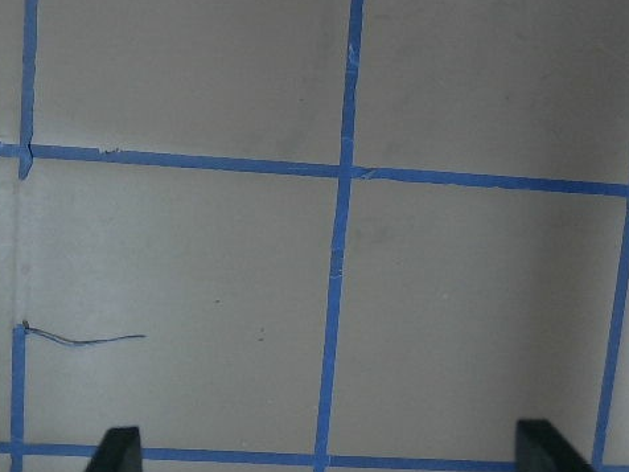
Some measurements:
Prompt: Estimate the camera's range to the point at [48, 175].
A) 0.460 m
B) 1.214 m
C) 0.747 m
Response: A

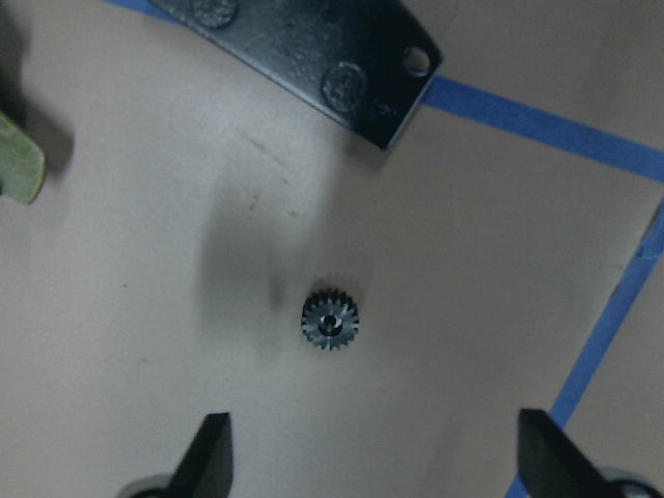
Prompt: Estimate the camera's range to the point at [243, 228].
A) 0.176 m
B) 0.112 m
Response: A

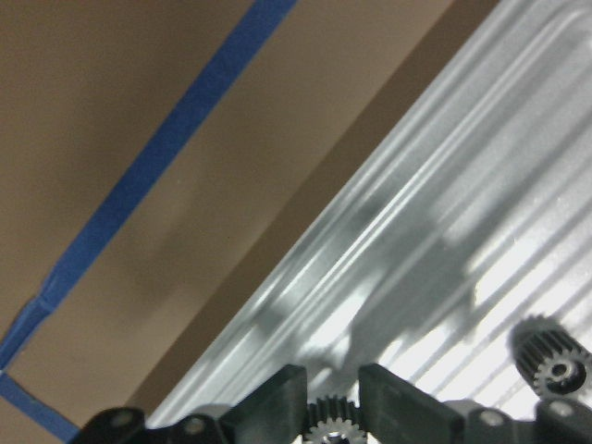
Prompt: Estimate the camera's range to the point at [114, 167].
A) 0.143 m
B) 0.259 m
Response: A

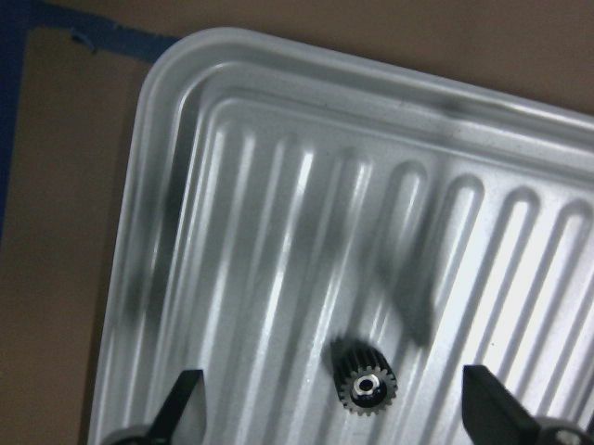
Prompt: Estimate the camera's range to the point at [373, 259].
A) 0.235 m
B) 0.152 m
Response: B

